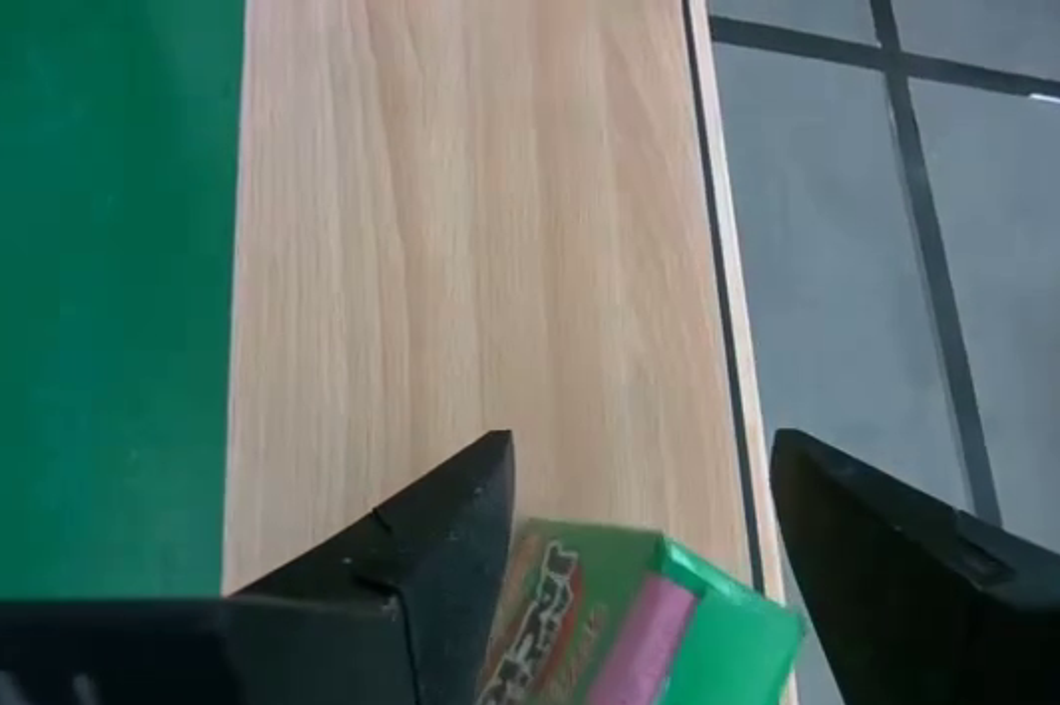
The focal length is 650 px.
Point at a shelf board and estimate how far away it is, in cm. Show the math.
Location: (481, 259)
Endpoints: (235, 296), (713, 289)
Apparent size = √((713 − 235)² + (296 − 289)²) = 478 px
Physical size ≈ 18.6 cm
Distance = focal length × physical size ÷ apparent size = 650 × 18.6 ÷ 478 = 25.3 cm
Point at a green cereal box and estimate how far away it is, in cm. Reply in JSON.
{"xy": [632, 618], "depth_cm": 13.2}
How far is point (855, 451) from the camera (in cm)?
130.5
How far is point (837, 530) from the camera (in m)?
0.08
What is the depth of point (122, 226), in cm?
25.3
